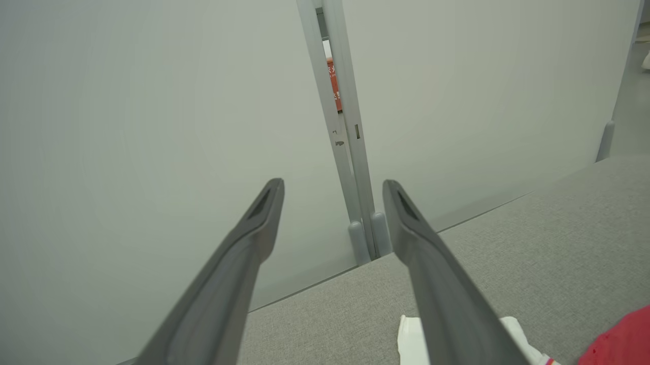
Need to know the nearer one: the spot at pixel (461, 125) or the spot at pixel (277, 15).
the spot at pixel (277, 15)

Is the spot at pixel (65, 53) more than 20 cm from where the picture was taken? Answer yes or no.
yes

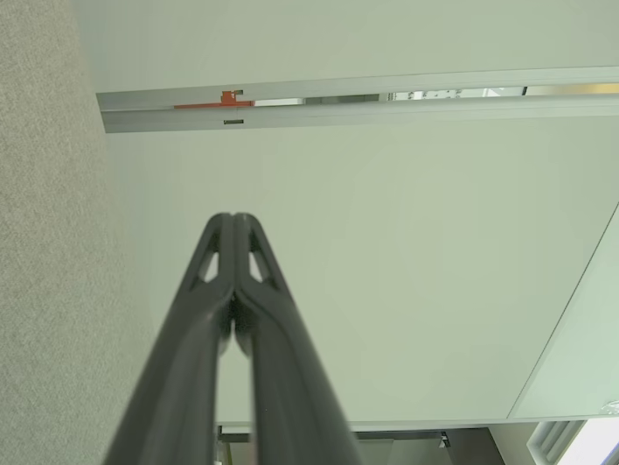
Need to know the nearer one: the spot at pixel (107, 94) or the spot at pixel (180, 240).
the spot at pixel (107, 94)

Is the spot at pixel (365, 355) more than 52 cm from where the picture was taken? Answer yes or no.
yes

